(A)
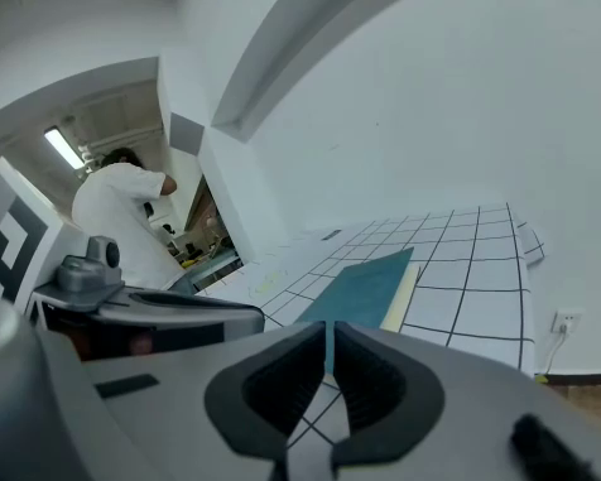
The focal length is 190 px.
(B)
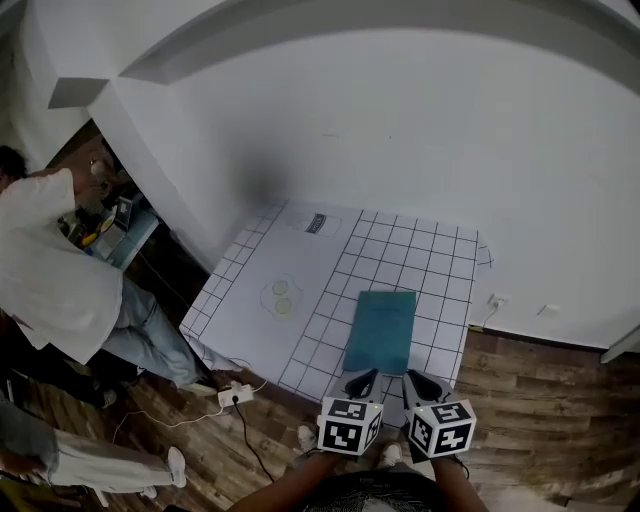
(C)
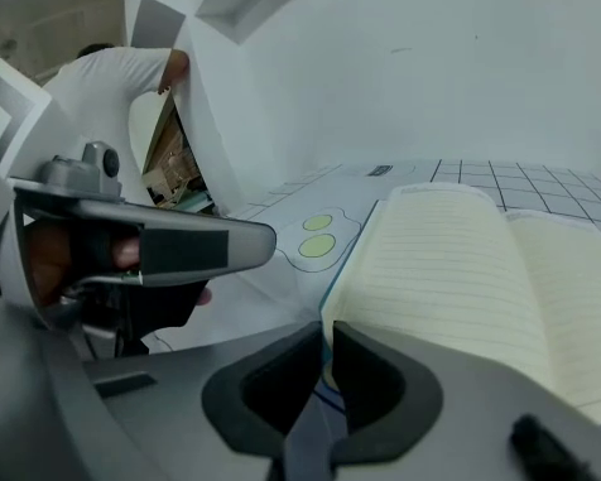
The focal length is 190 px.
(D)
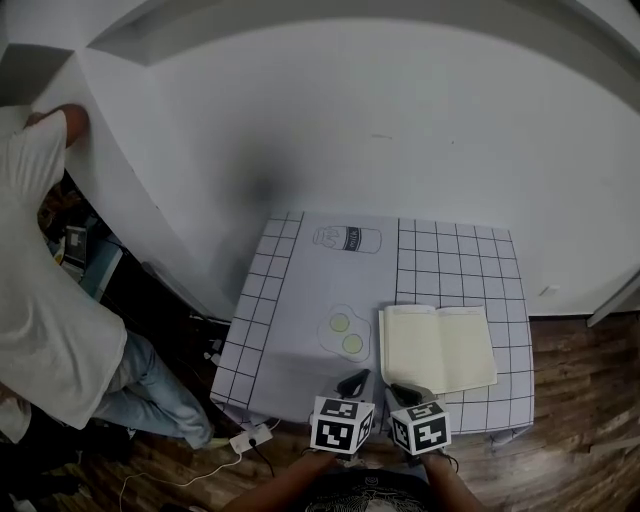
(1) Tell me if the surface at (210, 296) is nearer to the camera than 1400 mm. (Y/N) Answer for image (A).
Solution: Y
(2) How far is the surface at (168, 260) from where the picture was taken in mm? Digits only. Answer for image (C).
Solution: 77
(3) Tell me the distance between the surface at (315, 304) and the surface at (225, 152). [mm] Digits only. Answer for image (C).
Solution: 684
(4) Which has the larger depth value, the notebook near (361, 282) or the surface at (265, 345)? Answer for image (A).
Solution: notebook near (361, 282)
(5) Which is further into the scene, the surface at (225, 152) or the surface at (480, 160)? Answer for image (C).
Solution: surface at (225, 152)
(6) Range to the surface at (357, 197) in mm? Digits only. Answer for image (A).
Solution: 613
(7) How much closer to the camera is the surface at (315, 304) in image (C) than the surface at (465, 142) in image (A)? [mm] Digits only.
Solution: 145
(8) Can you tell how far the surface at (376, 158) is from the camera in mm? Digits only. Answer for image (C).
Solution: 488
